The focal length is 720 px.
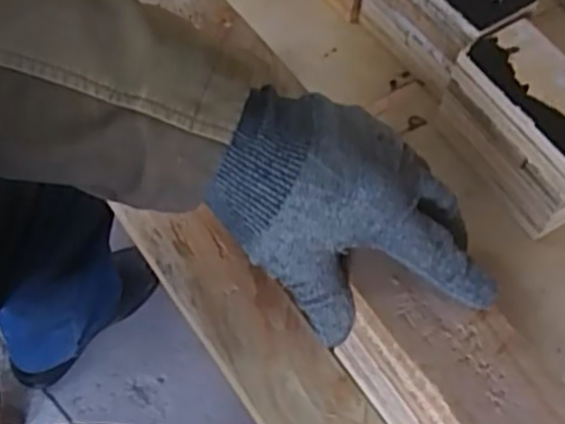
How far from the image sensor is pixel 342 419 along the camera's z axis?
1.430 feet

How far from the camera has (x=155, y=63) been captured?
0.33 metres

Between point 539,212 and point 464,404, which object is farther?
point 539,212

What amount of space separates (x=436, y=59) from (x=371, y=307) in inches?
9.59

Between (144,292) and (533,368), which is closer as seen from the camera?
(533,368)

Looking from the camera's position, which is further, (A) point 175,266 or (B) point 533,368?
(A) point 175,266

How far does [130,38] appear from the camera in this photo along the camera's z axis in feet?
1.07

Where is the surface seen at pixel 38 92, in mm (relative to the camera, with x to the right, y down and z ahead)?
(-111, -54, 323)

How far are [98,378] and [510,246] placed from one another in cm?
74.8

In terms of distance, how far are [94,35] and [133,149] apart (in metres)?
0.05

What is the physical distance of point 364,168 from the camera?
34.4 cm

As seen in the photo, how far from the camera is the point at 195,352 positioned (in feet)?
3.54

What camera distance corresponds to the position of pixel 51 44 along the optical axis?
1.034 feet

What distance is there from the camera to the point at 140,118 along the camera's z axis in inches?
12.70

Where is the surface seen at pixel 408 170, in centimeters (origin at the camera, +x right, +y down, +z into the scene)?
(6.3, -2.1, 35.9)

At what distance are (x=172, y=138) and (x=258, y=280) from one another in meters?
0.17

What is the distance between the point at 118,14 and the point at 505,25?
0.29m

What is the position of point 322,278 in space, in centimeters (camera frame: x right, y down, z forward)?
(2.0, 3.4, 36.5)

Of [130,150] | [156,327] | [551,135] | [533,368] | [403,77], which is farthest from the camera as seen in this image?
[156,327]

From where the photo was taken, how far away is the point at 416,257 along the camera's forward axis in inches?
14.09

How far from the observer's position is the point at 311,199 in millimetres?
339

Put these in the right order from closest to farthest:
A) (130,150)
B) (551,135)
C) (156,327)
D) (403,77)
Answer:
(130,150) → (551,135) → (403,77) → (156,327)

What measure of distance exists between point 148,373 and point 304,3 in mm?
658
